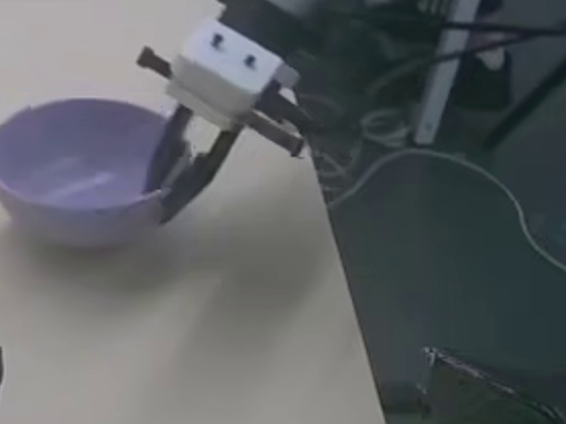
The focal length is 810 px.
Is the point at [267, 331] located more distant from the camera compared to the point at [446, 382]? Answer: yes
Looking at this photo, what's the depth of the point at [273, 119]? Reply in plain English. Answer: The distance from the camera to the point at [273, 119] is 44.6 cm.
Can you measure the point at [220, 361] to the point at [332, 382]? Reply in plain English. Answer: The 3D distance between the point at [220, 361] and the point at [332, 382] comes to 6.1 cm.
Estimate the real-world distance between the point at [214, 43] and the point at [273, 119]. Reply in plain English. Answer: The point at [214, 43] and the point at [273, 119] are 5.2 cm apart.
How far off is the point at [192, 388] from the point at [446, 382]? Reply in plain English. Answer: The Euclidean distance from the point at [446, 382] to the point at [192, 388] measures 33.6 cm.
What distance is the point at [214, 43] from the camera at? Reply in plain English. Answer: The distance between the lens and the point at [214, 43] is 42.4 cm.
